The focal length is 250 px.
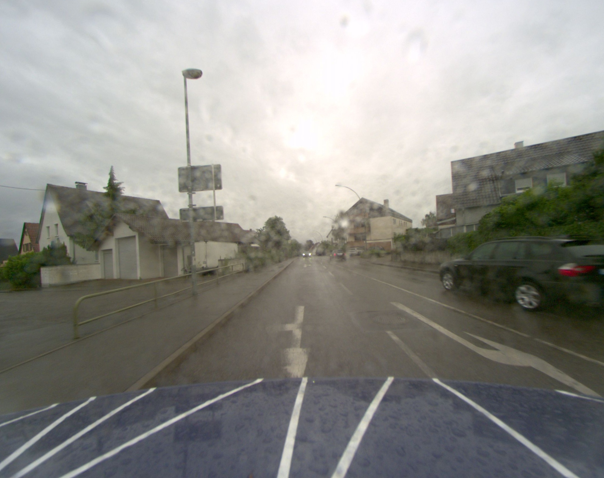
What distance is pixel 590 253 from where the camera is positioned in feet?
14.3

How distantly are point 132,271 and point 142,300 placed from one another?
39.5ft

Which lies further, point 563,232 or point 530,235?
point 530,235

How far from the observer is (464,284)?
7.49m

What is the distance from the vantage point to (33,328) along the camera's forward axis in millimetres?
6623

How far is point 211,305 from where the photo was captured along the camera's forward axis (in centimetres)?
755

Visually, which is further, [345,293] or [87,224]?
[87,224]

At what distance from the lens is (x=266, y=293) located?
982 cm

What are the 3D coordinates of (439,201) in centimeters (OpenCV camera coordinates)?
(2080, -551, 3831)

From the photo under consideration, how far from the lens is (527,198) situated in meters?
10.0

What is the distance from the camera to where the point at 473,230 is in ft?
47.3

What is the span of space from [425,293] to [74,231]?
104 ft

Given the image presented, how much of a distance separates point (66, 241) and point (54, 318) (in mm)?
23888

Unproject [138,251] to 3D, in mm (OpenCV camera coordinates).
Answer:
(-12016, 955, 18896)

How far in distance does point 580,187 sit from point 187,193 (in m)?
13.2

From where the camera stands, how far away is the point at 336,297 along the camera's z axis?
8.44 metres

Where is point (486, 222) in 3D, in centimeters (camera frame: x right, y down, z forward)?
(907, -81, 1238)

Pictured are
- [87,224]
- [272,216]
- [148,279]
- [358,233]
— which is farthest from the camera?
[272,216]

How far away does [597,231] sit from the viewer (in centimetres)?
794

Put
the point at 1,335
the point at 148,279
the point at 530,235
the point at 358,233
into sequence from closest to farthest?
the point at 1,335 < the point at 530,235 < the point at 148,279 < the point at 358,233

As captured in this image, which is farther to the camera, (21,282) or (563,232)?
(21,282)

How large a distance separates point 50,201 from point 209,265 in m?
23.3

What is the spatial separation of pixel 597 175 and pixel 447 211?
30232 mm
